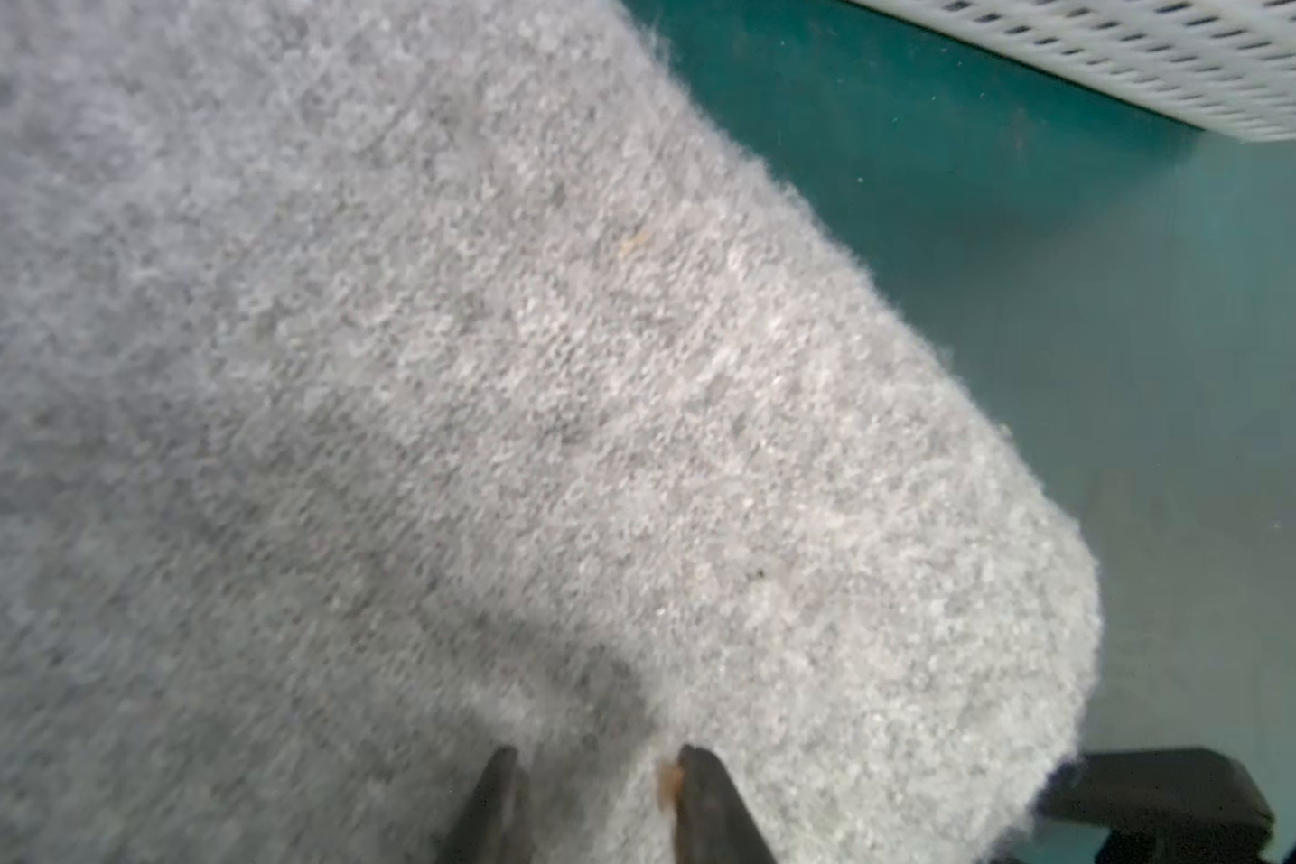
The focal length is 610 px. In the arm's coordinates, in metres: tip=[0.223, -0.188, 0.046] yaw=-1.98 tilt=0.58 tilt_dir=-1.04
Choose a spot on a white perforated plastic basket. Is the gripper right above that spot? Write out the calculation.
White perforated plastic basket: at (1263, 28)
Where the gripper would land: (580, 744)
Offset right in the image: about 0.150 m
Offset up in the image: about 0.136 m
Image right, in the arm's axes = (cos(yaw), sin(yaw)) = (cos(-1.98), sin(-1.98)) = (-0.398, -0.917)
Image up, in the arm's axes = (-sin(yaw), cos(yaw)) = (0.917, -0.398)
Move = offset right * image right + offset up * image up = 0.150 * (-0.398, -0.917) + 0.136 * (0.917, -0.398) = (0.065, -0.192) m
New position = tip + move = (0.223, -0.188) + (0.065, -0.192) = (0.288, -0.380) m
Distance to move = sqrt(0.065^2 + (-0.192)^2) = 0.203 m
Lined up (within 0.02 m)? 0.203 >= 0.02, so no
